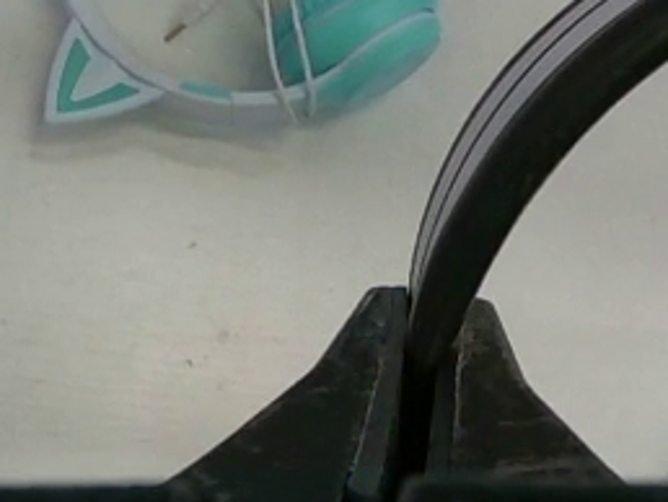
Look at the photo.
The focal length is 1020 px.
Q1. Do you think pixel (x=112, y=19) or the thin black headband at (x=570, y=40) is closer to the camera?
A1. The thin black headband at (x=570, y=40), it seems.

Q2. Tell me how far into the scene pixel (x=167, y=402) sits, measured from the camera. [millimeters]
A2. Roughly 469 millimeters.

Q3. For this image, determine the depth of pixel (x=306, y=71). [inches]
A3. About 18.7 inches.

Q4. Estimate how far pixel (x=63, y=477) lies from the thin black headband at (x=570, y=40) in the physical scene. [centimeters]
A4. My estimate is 37.8 centimeters.

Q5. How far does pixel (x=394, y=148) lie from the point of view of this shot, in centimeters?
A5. 54.2 centimeters from the camera.

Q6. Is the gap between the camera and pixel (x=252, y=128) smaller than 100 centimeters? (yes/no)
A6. Yes.

